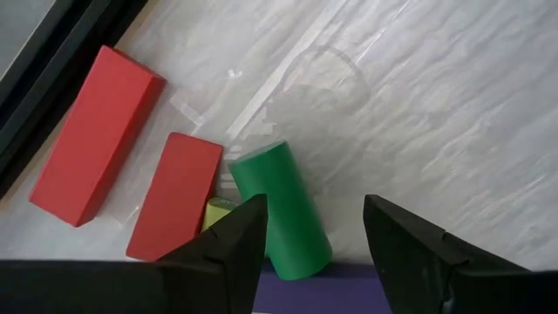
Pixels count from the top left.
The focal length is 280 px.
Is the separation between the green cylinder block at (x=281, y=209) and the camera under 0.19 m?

yep

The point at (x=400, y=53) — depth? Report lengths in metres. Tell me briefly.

The point at (x=400, y=53) is at a depth of 0.142 m.

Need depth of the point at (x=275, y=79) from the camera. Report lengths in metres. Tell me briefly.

The point at (x=275, y=79) is at a depth of 0.146 m.

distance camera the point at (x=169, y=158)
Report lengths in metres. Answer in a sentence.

From the look of it, the point at (x=169, y=158) is 0.145 m from the camera.

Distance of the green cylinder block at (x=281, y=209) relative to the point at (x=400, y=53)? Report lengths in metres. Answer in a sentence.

The green cylinder block at (x=281, y=209) lies at a distance from the point at (x=400, y=53) of about 0.099 m.

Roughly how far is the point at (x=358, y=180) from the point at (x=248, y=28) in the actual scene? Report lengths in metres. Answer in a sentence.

From the point at (x=358, y=180) to the point at (x=248, y=28) it is 0.098 m.

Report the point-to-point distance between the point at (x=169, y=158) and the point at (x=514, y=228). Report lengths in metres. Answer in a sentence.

The distance separating the point at (x=169, y=158) and the point at (x=514, y=228) is roughly 0.191 m.

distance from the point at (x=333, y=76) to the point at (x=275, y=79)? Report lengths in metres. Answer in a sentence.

Going straight from the point at (x=333, y=76) to the point at (x=275, y=79) covers 0.030 m.

